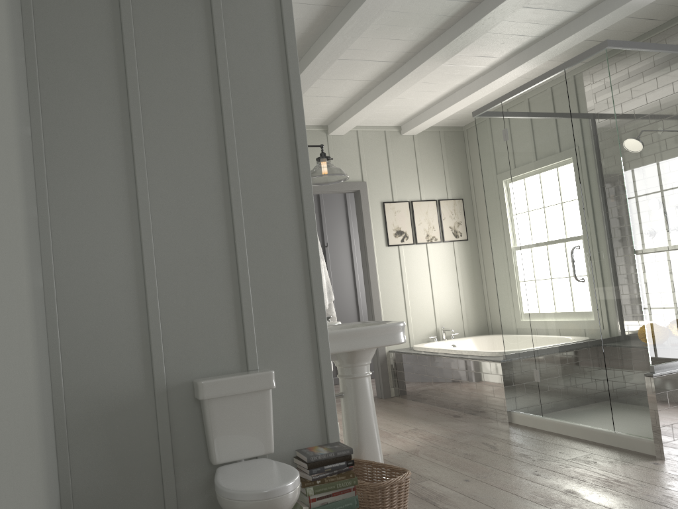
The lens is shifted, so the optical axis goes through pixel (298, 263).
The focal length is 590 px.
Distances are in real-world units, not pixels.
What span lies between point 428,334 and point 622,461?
115 inches

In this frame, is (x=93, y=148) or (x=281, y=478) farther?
(x=93, y=148)

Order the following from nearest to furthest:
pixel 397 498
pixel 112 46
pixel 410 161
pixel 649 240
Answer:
pixel 112 46
pixel 397 498
pixel 649 240
pixel 410 161

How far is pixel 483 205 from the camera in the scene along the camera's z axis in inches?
248

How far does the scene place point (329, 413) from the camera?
2649 mm

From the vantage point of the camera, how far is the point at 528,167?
401 centimetres

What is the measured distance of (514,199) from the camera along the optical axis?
4.16m

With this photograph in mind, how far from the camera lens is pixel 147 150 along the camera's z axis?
2.49 meters

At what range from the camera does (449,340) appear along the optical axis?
5990mm

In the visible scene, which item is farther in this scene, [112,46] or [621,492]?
[621,492]

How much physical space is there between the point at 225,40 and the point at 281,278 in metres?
1.11

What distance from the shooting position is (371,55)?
4.28m

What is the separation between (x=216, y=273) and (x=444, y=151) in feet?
14.7

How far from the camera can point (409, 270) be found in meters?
6.09

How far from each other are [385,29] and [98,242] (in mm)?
2506

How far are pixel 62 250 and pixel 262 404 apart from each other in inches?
40.3

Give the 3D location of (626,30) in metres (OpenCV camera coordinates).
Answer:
(2.42, -1.72, 4.30)

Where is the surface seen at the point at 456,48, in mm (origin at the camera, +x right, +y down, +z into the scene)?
(1101, -1495, 4061)

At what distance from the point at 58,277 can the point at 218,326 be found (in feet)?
2.22

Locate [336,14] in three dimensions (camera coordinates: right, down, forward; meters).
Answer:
(0.24, -1.53, 3.60)

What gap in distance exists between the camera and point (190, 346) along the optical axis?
2.47 metres

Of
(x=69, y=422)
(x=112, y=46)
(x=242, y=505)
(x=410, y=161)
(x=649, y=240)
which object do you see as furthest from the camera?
(x=410, y=161)

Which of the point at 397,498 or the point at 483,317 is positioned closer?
the point at 397,498
